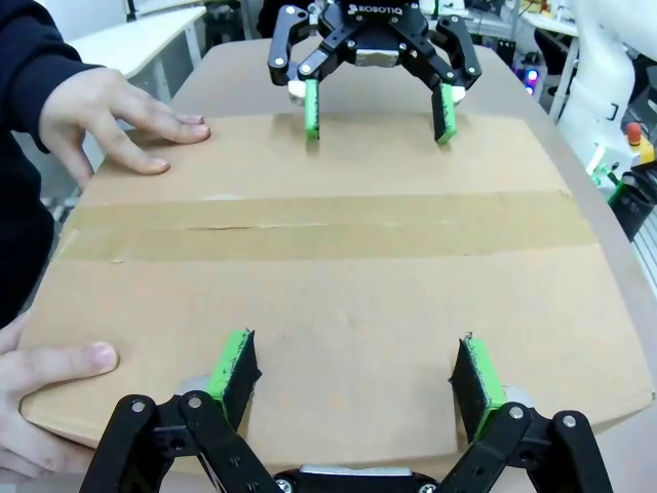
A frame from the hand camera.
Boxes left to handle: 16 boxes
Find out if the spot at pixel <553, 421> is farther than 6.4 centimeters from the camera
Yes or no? yes
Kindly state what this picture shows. The picture shows a taped cardboard box on a table between two black and green robotic grippers, with a person's hands resting on its left side.
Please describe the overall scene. A large cardboard box sealed with brown tape rests on a table, with one black gripper bearing green fingertips at the top of the view and another at the bottom. A person in dark clothing has both hands on the left side of the box. Part of a white robotic arm and other workspace furniture are visible in the background.
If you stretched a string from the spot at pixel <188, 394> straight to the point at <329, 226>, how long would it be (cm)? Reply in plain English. distance from the spot at pixel <188, 394> to the point at <329, 226> is roughly 12.5 centimeters
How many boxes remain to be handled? 16 boxes
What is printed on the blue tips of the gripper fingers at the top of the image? The tips of those gripper fingers are green rather than blue, and no print is discernible on them.
